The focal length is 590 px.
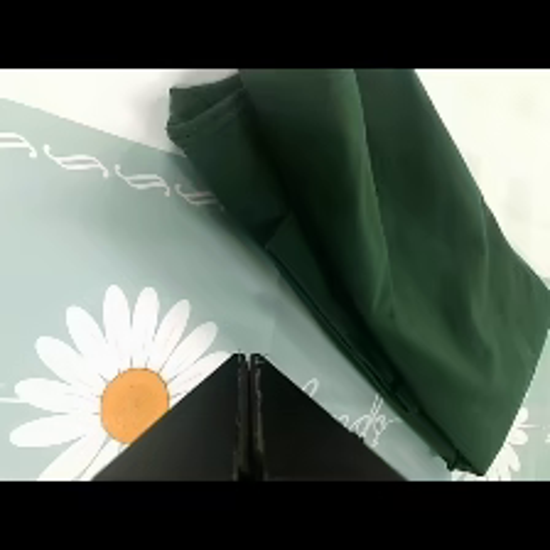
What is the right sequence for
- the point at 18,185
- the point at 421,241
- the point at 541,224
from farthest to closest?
the point at 541,224, the point at 421,241, the point at 18,185

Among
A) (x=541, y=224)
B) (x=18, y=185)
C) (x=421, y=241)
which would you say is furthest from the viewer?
(x=541, y=224)

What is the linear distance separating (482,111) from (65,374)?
0.38 meters

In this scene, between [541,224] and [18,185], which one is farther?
[541,224]

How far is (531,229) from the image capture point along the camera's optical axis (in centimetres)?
51.3

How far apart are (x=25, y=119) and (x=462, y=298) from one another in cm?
28.2

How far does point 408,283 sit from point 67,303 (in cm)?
21.1

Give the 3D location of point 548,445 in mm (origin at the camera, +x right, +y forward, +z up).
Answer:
(259, 523, -143)

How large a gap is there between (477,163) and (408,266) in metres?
0.15

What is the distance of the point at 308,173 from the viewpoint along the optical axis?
30.4cm

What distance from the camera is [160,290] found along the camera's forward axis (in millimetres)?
303

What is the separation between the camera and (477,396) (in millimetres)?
399

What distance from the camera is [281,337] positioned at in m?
0.35

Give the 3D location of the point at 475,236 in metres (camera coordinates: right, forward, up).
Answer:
(0.143, 0.387, 0.031)

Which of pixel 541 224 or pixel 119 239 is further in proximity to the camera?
pixel 541 224

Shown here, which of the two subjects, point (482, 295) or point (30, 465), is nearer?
point (30, 465)

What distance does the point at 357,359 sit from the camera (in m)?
0.38

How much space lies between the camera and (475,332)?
0.39 meters

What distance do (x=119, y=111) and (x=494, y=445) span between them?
0.34 meters

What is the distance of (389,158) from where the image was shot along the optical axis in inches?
14.62

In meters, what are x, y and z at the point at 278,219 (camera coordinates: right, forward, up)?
(0.013, 0.334, 0.037)

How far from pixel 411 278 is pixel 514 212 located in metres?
0.18

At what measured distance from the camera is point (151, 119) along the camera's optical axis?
0.988 ft
